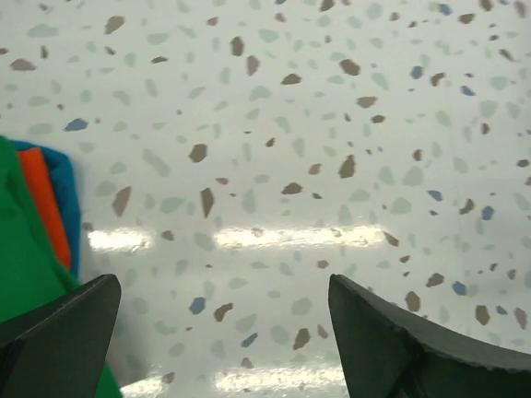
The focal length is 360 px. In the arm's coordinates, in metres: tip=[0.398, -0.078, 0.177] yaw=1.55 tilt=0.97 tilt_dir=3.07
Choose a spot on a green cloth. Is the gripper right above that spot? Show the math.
Green cloth: at (1, 269)
Where the gripper would land: (214, 277)
Gap right in the picture: about -0.150 m
Gap up in the picture: about 0.005 m
Picture right, in the arm's axes = (cos(yaw), sin(yaw)) = (cos(1.55), sin(1.55)) = (0.021, 1.000)
Picture up, in the arm's axes = (-sin(yaw), cos(yaw)) = (-1.000, 0.021)
Move = gap right * picture right + gap up * picture up = -0.150 * (0.021, 1.000) + 0.005 * (-1.000, 0.021) = (-0.008, -0.150) m
New position = tip + move = (0.398, -0.078) + (-0.008, -0.150) = (0.390, -0.228) m
Distance to move = sqrt((-0.008)^2 + (-0.150)^2) = 0.150 m
Lined up (within 0.02 m)? 0.150 >= 0.02, so no
